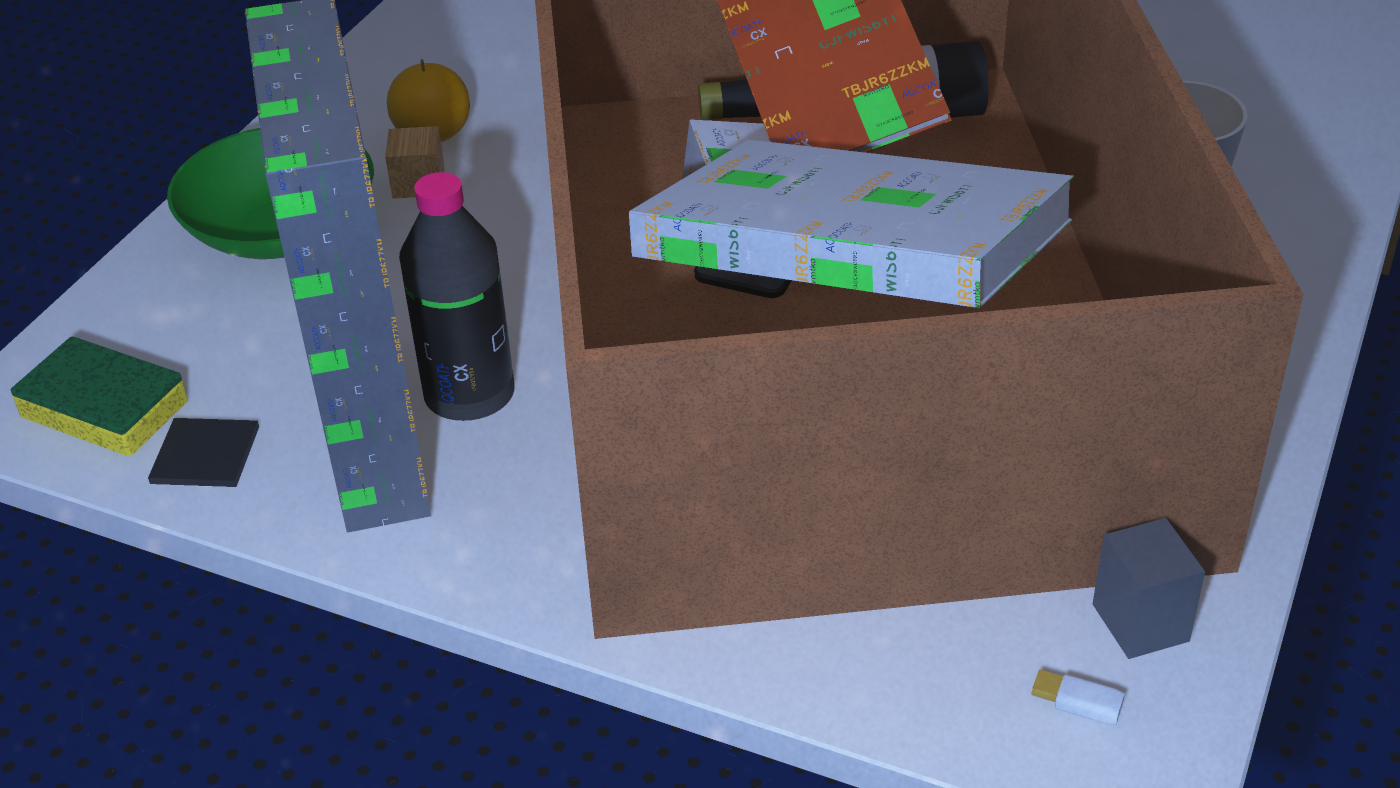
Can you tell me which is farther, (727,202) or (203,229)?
(203,229)

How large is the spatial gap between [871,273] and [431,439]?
36.4 centimetres

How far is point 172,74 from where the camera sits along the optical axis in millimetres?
2880

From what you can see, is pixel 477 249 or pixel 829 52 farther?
pixel 829 52

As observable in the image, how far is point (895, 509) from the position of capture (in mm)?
1079

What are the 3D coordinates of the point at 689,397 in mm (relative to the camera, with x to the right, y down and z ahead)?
(-6, 2, 1004)

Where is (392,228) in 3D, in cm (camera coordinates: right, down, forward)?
(-24.0, -12.9, 144.6)

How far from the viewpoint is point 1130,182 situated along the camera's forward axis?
49.47 inches

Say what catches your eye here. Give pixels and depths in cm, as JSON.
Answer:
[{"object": "box", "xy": [336, 260], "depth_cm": 105.9}, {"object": "block", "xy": [1147, 588], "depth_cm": 106.0}]

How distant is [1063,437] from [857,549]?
0.139 m

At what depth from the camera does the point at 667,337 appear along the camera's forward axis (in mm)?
1331

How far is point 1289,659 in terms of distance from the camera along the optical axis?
194.1cm

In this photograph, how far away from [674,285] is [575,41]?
10.58 inches

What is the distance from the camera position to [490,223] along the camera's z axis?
4.746ft

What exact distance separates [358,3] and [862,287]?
215.1 cm

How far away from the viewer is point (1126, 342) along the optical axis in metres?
1.012

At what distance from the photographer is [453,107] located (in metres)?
1.498
